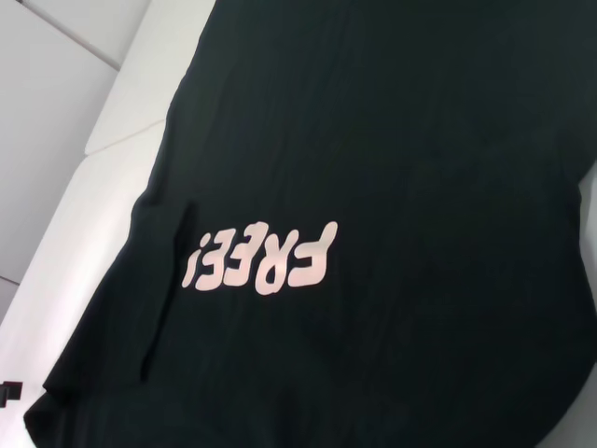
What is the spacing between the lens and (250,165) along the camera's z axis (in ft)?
1.593

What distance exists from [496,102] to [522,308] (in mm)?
127

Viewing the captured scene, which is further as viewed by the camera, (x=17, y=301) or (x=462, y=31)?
(x=17, y=301)

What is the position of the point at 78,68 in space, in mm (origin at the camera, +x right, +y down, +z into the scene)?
(-365, -255, 925)

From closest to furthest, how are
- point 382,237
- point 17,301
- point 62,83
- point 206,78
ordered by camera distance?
point 382,237, point 206,78, point 17,301, point 62,83

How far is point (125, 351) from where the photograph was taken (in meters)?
0.482

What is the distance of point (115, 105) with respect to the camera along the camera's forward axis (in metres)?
0.863

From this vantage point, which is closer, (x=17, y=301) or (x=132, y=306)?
(x=132, y=306)

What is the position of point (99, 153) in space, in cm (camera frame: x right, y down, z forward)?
(-29.1, -10.3, 80.9)

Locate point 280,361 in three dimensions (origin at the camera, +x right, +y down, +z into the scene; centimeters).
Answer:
(-1.5, 8.3, 34.7)

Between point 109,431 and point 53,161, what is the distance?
1.970 feet

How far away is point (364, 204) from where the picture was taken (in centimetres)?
36.0

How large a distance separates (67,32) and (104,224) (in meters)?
0.413

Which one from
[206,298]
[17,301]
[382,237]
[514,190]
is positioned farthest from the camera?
[17,301]

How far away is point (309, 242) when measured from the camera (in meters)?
0.382

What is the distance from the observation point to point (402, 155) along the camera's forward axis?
357 mm

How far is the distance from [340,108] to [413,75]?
65mm

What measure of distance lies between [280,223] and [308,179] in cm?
3.8

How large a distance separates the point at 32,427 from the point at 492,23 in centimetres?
50.8

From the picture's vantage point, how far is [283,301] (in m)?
0.372

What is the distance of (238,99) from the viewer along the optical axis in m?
0.561

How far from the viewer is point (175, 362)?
428 mm

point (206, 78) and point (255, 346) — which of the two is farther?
point (206, 78)
